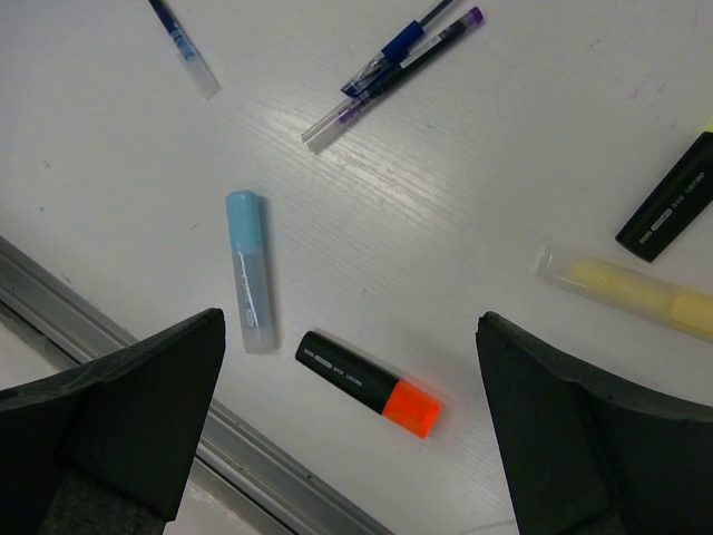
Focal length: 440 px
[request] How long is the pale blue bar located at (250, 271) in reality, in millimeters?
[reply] about 119 mm
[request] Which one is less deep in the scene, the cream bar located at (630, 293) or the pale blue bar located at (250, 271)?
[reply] the cream bar
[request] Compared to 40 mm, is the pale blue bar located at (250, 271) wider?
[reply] no
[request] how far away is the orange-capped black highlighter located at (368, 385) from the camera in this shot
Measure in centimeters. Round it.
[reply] about 29 cm
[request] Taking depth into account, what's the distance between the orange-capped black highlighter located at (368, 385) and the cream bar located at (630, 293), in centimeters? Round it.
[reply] about 17 cm
